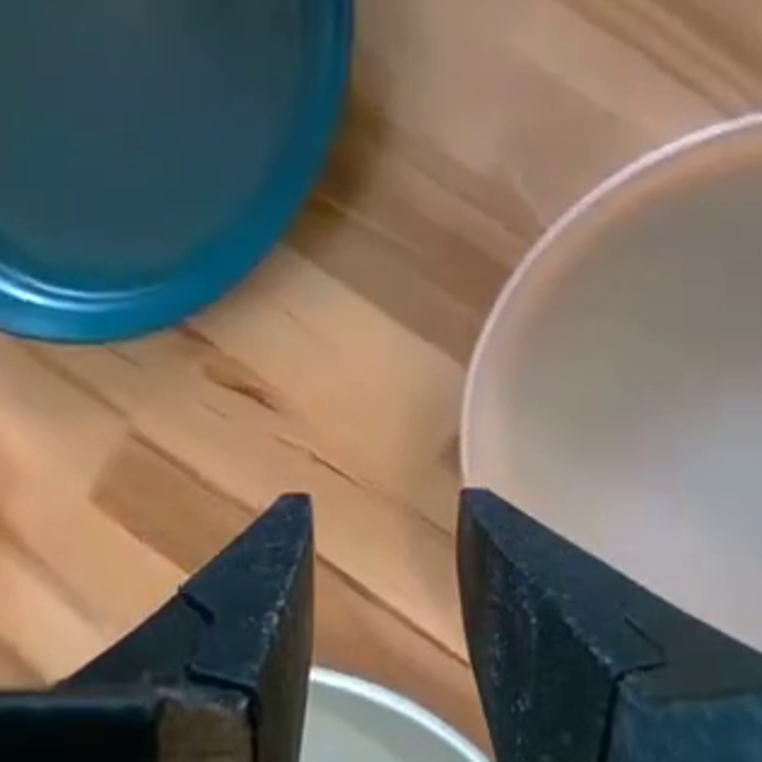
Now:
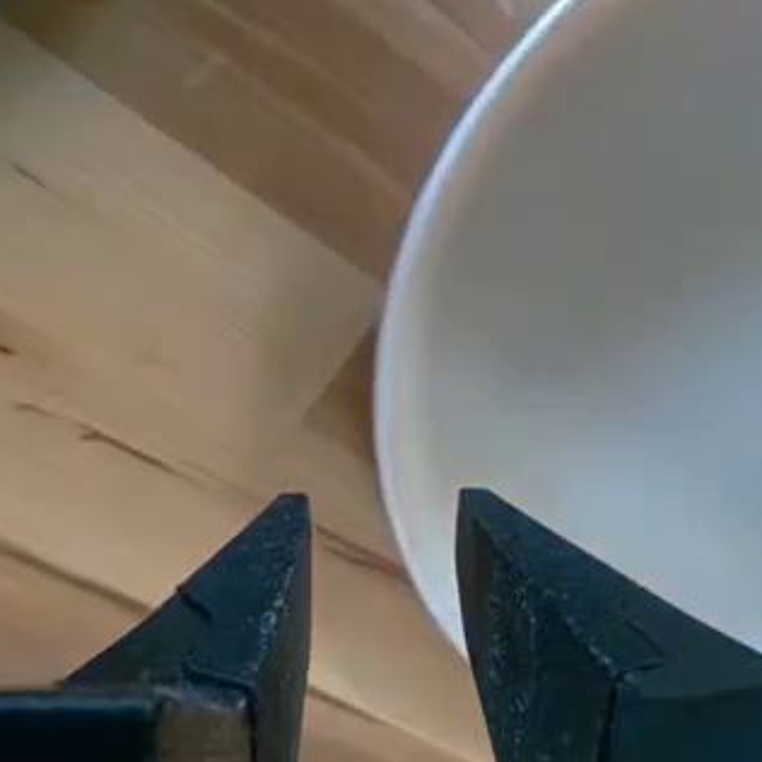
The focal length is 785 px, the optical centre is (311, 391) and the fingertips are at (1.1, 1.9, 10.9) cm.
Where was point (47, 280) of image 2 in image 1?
[298, 372]
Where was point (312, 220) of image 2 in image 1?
[443, 345]
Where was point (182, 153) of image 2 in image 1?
[372, 308]
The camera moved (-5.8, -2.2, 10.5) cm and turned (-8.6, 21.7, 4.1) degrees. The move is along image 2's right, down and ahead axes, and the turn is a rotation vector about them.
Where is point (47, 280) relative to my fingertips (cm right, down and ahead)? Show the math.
In image 1: (298, 372)
Lens distortion: small
Corrected for the turn = (298, 372) rotated by (8.6, -21.7, -4.1) degrees = (-26, 257)
Shift in x = -26 - 47 = -73 px
Pixels from centre = -26 - 311 = -337 px
Depth = (focal length · move right - pixels from centre · move ahead) / shift = (785 · (-5.8) - (-337) · 10.5) / (-73) = (-4553 - (-3538.5)) / (-73) = -1014.5 / (-73) = 13.9 cm
Right of the camera = (x - centre x) · depth / focal length = (47 - 311) · 13.9 / 785 = -4.7 cm
Down from the camera = (y - centre y) · depth / focal length = (280 - 391) · 13.9 / 785 = -2.0 cm
Offset = (right, down, depth) - fingertips = (-4.7, -2.0, 13.9) - (1.1, 1.9, 10.9) = (-5.8, -3.9, 3.0) cm
If I closed now, would that point be between the fingertips? no
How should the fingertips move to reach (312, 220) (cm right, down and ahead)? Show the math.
In image 1: (443, 345)
Lens distortion: small
Corrected for the turn = (443, 345) rotated by (8.6, -21.7, -4.1) degrees = (133, 224)
Shift in x = 133 - 312 = -179 px
Pixels from centre = 133 - 311 = -178 px
Depth = (focal length · move right - pixels from centre · move ahead) / shift = (785 · (-5.8) - (-178) · 10.5) / (-179) = (-4553 - (-1869)) / (-179) = -2684 / (-179) = 15.0 cm
Right of the camera = (x - centre x) · depth / focal length = (312 - 311) · 15.0 / 785 = 0.0 cm
Down from the camera = (y - centre y) · depth / focal length = (220 - 391) · 15.0 / 785 = -3.3 cm
Offset = (right, down, depth) - fingertips = (0.0, -3.3, 15.0) - (1.1, 1.9, 10.9) = (-1.1, -5.2, 4.1) cm
If I closed now, would that point be between the fingertips? no
